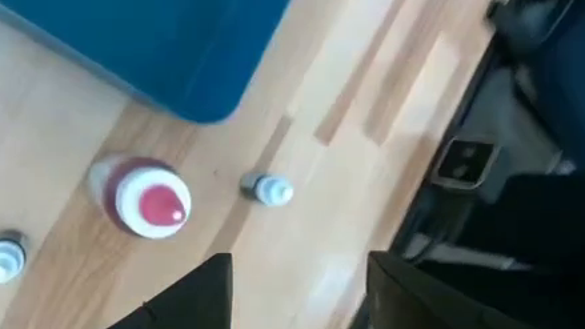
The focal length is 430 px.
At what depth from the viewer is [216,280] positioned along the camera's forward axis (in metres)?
0.09

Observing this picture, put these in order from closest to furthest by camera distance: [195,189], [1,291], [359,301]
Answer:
[1,291] → [195,189] → [359,301]

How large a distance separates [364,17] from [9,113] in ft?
0.80

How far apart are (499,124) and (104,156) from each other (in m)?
0.35

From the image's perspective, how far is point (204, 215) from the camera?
10.82 inches

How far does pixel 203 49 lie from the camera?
0.874ft

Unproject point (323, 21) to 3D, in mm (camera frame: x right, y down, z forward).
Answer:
(21, -99, 313)

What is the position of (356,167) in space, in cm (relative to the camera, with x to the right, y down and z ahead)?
(4.8, 0.3, 33.7)

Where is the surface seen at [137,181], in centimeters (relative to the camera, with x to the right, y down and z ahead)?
(-5.9, 0.7, 16.1)

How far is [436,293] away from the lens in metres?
0.08

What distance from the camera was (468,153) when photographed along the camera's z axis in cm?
35.4

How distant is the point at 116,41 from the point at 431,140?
260 millimetres

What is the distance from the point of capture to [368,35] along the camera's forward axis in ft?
1.10

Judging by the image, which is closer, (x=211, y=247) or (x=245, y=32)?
(x=245, y=32)

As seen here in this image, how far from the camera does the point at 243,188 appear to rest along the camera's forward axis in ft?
0.93

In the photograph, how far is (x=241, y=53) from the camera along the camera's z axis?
229mm

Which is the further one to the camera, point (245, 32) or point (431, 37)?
point (431, 37)

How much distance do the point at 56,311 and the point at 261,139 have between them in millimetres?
164

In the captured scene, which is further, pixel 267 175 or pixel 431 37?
pixel 431 37

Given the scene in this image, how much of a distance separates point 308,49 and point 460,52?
0.517 ft

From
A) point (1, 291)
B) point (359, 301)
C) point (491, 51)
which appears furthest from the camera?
point (491, 51)

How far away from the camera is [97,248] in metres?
0.24

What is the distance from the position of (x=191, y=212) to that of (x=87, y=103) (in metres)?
0.09
